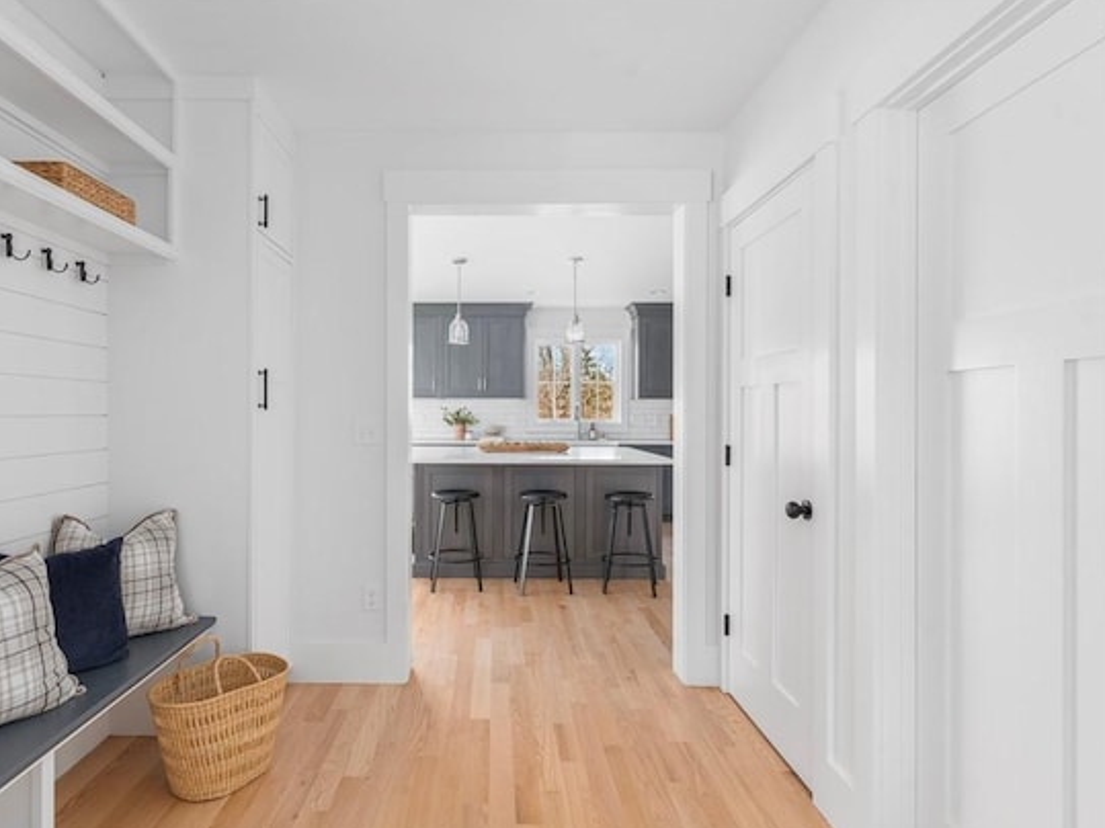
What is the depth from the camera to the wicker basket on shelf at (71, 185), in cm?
204.1
